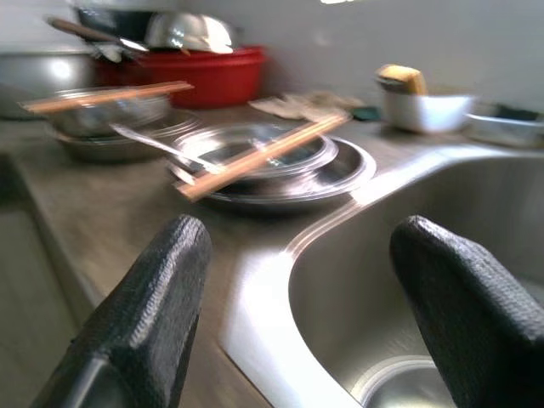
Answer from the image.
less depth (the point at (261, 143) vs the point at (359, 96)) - The point at (261, 143)
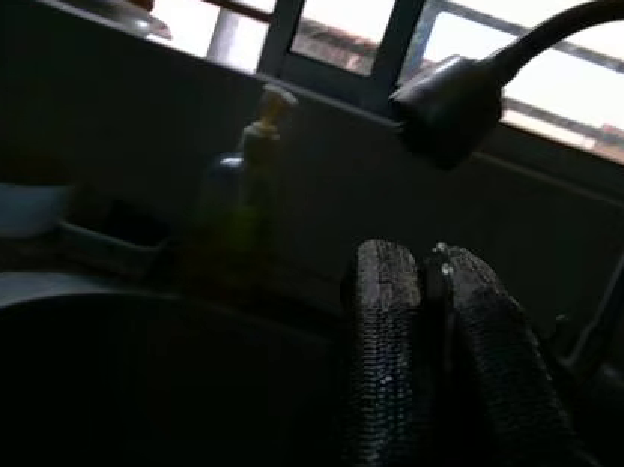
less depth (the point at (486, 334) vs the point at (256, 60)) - The point at (486, 334)
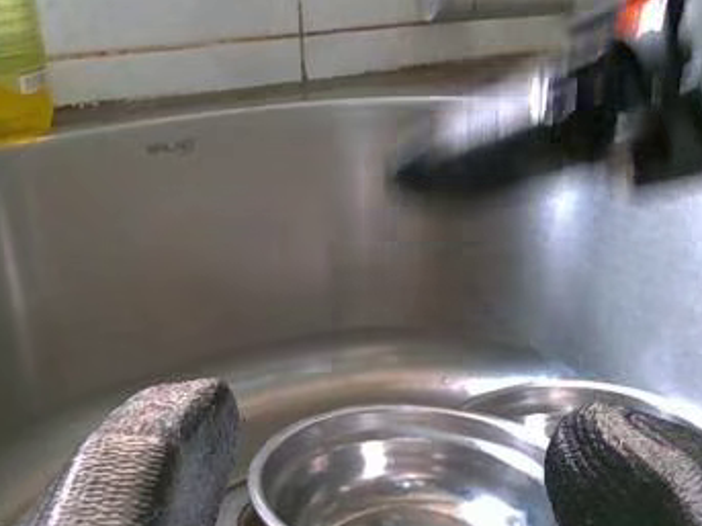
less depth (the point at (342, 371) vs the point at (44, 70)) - The point at (44, 70)
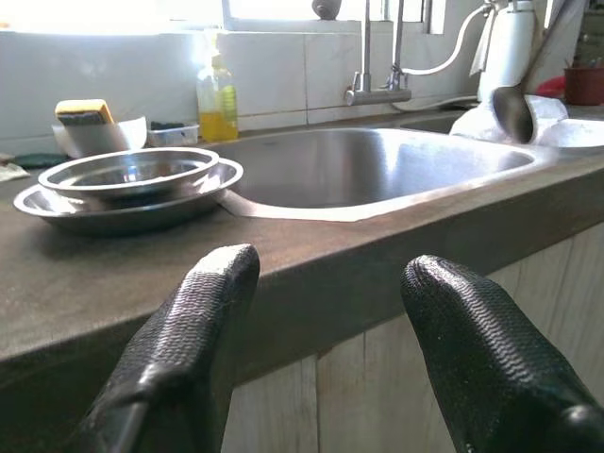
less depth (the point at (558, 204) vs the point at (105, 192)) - The point at (105, 192)
